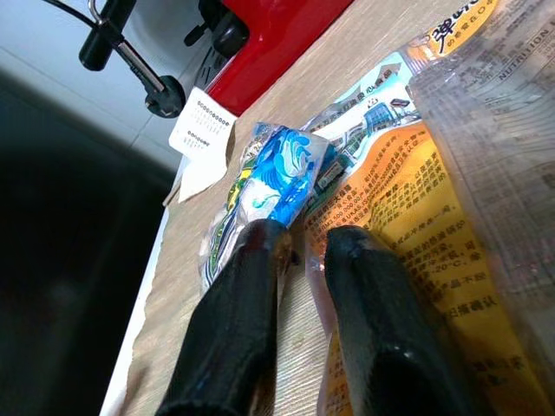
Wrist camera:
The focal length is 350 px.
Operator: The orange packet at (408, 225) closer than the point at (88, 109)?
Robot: Yep.
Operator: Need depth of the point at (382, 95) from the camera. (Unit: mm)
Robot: Approx. 143 mm.
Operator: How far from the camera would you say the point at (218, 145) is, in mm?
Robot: Approx. 337 mm.
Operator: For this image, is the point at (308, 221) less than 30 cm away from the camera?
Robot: Yep.
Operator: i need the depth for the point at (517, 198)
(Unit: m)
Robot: Approx. 0.079 m.
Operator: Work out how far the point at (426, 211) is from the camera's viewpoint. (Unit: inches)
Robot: Approx. 3.6 in.
